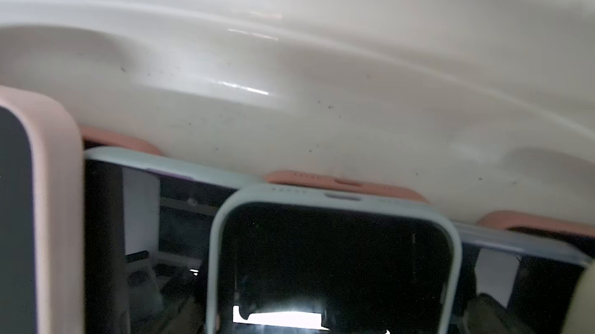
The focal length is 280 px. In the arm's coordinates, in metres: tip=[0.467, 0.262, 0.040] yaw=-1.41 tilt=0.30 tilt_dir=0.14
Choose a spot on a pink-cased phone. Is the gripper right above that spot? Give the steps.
Pink-cased phone: at (12, 134)
Going straight down, the gripper lands at: (336, 308)
Offset right in the image ≈ -0.090 m
Offset up in the image ≈ 0.057 m
Image right, in the arm's axes = (cos(yaw), sin(yaw)) = (cos(-1.41), sin(-1.41)) = (0.160, -0.987)
Image up, in the arm's axes = (-sin(yaw), cos(yaw)) = (0.987, 0.160)
Move = offset right * image right + offset up * image up = -0.090 * (0.160, -0.987) + 0.057 * (0.987, 0.160) = (0.042, 0.098) m
New position = tip + move = (0.467, 0.262) + (0.042, 0.098) = (0.509, 0.360) m
Length of the move = sqrt(0.042^2 + 0.098^2) = 0.107 m
Lined up (within 0.02 m)? 0.107 >= 0.02, so no
